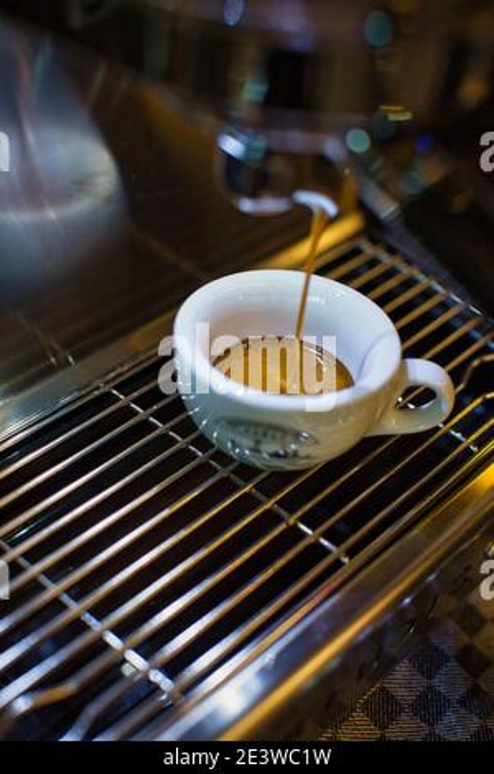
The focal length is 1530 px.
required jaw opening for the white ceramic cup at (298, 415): 6 cm
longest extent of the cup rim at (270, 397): 6 cm
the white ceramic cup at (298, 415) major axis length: 8 cm
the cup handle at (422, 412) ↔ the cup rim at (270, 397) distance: 6 cm
